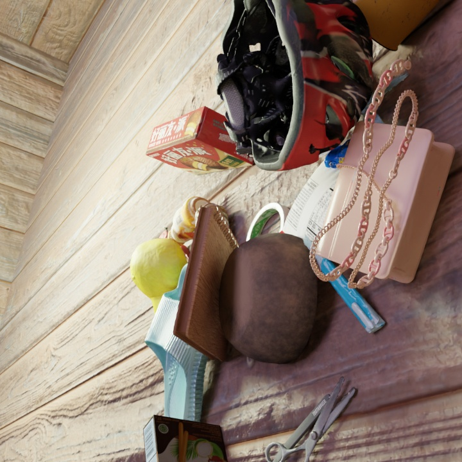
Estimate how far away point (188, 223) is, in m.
1.010
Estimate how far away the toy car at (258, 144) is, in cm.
89.6
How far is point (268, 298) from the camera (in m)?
0.688
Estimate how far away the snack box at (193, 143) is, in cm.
104.5
